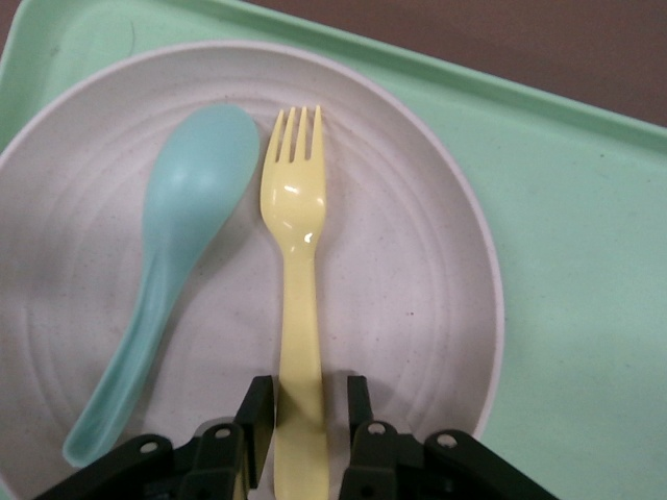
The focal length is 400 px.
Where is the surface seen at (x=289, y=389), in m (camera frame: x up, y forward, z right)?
(-0.051, 0.149, -0.017)

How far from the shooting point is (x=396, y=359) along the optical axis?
0.16 m

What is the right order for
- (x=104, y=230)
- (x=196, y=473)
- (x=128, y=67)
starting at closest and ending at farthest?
(x=196, y=473)
(x=128, y=67)
(x=104, y=230)

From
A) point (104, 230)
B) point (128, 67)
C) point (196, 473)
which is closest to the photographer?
point (196, 473)

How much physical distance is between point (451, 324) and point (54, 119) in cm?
16.1

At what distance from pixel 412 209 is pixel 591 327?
8.8 centimetres

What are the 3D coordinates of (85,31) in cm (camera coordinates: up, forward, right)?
(9.3, 16.9, -10.6)

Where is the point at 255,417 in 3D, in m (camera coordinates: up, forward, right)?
(-0.053, 0.128, -0.026)

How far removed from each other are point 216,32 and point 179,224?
8.5 centimetres

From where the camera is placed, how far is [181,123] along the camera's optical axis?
15.2cm

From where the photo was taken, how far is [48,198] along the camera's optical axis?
0.15 metres

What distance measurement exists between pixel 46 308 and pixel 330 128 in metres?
0.13

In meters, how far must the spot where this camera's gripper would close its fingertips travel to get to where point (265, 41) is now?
0.15

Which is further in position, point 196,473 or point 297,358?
point 297,358

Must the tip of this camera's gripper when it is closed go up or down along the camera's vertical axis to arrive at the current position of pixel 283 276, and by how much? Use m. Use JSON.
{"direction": "up", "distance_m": 0.050}

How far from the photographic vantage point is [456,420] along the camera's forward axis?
0.468 ft

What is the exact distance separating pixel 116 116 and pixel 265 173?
0.06 meters

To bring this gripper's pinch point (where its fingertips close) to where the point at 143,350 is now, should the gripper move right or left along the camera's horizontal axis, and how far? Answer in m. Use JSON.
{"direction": "left", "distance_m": 0.063}

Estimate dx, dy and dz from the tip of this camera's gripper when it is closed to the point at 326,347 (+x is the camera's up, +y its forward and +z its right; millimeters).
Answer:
(22, -4, 7)

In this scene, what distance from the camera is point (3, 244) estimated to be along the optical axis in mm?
145

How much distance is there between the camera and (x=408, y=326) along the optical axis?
0.519ft

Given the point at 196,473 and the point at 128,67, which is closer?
the point at 196,473

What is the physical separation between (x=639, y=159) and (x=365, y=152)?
4.39 inches

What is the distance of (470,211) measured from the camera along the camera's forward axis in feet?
0.46

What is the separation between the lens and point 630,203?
0.528 ft

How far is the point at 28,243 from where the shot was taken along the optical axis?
0.15m
